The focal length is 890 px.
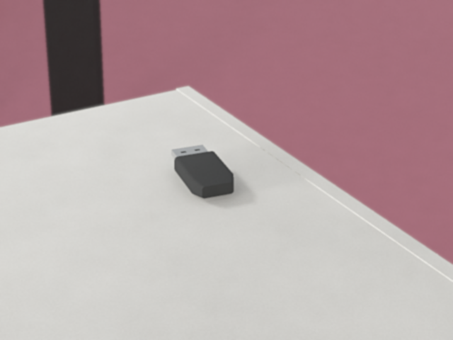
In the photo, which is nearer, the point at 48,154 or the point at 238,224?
the point at 238,224

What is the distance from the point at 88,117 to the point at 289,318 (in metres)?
0.17

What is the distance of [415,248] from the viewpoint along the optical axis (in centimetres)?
31.8

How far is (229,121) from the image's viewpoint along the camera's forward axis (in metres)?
0.41

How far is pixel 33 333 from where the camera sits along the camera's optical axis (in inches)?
10.67

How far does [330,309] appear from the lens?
0.29 metres

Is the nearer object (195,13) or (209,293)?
(209,293)

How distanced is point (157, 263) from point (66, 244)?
3.5cm

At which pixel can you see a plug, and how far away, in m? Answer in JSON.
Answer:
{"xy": [203, 171], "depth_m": 0.351}

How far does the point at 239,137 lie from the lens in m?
0.40

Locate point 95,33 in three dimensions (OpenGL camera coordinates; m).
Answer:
(-0.359, 0.373, -2.423)

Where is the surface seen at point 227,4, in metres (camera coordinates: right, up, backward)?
(0.005, 0.795, -4.259)

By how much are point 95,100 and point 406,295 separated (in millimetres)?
2279

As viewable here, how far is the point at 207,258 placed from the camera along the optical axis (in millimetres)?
310

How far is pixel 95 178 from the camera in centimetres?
36.0

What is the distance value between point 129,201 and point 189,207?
0.078 ft

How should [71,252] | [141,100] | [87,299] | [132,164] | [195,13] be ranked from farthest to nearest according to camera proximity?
[195,13] → [141,100] → [132,164] → [71,252] → [87,299]

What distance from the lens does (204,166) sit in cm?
35.6
